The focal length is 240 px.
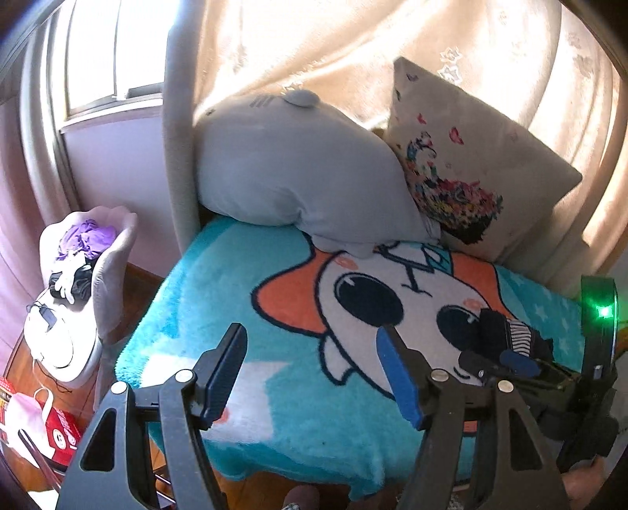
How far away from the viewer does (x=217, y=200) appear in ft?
1.210

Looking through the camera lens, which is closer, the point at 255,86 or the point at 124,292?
the point at 255,86

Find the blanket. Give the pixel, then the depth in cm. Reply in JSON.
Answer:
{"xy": [219, 274], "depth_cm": 32.0}

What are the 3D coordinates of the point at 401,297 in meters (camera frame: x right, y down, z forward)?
(0.137, 0.050, 0.352)

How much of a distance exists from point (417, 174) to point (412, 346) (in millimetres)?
264

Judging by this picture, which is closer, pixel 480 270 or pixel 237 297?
pixel 237 297

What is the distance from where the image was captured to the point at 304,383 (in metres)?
0.245

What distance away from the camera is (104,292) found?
1.548ft

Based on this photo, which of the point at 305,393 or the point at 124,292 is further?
the point at 124,292

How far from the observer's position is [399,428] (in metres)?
0.217

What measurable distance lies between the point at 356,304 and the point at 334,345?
74mm

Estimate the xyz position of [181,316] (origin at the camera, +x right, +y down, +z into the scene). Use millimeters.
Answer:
(-164, 65, 269)

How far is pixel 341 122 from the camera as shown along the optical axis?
0.310 meters

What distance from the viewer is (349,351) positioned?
10.95 inches

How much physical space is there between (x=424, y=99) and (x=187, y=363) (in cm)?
44.8

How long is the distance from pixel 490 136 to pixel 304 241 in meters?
0.343

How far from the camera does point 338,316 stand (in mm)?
312

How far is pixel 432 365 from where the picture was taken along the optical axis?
27.6 cm
